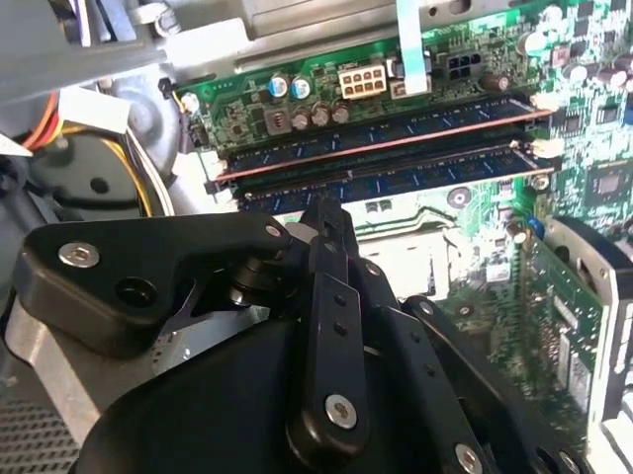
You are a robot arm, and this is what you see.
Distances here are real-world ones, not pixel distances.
The spot at pixel (129, 239) and the spot at pixel (487, 26) sit about one hundred sixty-one millimetres from each other.
The spot at pixel (468, 106) is at a depth of one hundred sixty-nine millimetres.
The camera is separated from the spot at pixel (198, 33) by one hundred seventy-one millimetres.
